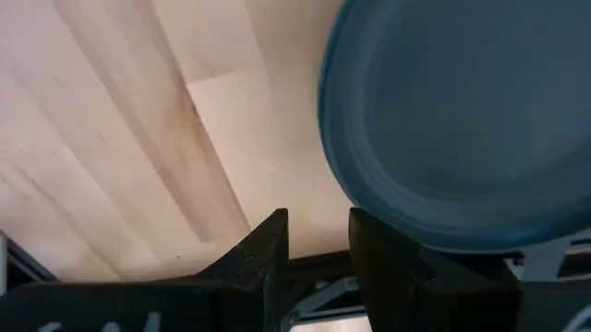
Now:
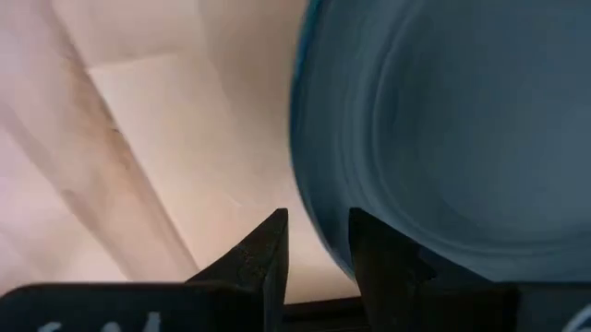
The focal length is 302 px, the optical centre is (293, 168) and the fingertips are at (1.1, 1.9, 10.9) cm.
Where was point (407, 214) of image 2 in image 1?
[399, 172]
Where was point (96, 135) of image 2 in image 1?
[186, 128]
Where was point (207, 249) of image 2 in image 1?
[255, 207]
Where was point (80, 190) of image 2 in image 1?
[171, 167]
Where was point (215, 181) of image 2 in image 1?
[264, 155]
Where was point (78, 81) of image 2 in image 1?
[179, 93]
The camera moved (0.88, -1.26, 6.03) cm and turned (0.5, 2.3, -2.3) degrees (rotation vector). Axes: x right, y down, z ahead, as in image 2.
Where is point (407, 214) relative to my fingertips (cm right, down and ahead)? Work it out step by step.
Match in image 1: (399, 172)
Lens distortion: small
Corrected for the turn = (399, 172) rotated by (-0.5, -2.3, 2.3) degrees = (385, 179)
Parallax in y = 179 - 214 = -35 px
Pixels from centre = 179 - 168 = 11 px
Depth = (focal length * move down - pixels from centre * move ahead) / parallax = (302 * (-1.26) - 11 * 6.03) / (-35) = (-380.52 - 66.33) / (-35) = -446.85 / (-35) = 12.8 cm
Right of the camera = (x - centre x) * depth / focal length = (407 - 293) * 12.8 / 302 = 4.8 cm
Down from the camera = (y - centre y) * depth / focal length = (214 - 168) * 12.8 / 302 = 1.9 cm
Offset = (right, down, depth) - fingertips = (4.8, 1.9, 12.8) - (1.1, 1.9, 10.9) = (3.7, 0.0, 1.9) cm
Between the fingers? no
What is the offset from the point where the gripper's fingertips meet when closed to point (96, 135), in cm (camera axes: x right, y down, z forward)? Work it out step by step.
Match in image 1: (186, 128)
Lens distortion: small
Corrected for the turn = (186, 128) rotated by (-0.5, -2.3, 2.3) degrees = (174, 126)
Parallax in x = 174 - 96 = 78 px
Pixels from centre = 174 - 293 = -119 px
Depth = (focal length * move right - pixels from centre * move ahead) / parallax = (302 * 0.88 - (-119) * 6.03) / 78 = (265.76 - (-717.57)) / 78 = 983.33 / 78 = 12.6 cm
Right of the camera = (x - centre x) * depth / focal length = (96 - 293) * 12.6 / 302 = -8.2 cm
Down from the camera = (y - centre y) * depth / focal length = (135 - 168) * 12.6 / 302 = -1.4 cm
Offset = (right, down, depth) - fingertips = (-8.2, -1.4, 12.6) - (1.1, 1.9, 10.9) = (-9.3, -3.3, 1.7) cm
Between the fingers? no
